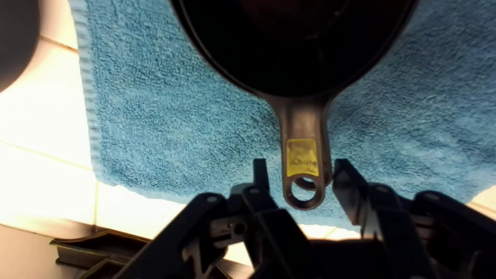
lens-to-yellow label distance: 150 mm
width of the yellow label: 16 mm
nearer of the towel and the handle: the handle
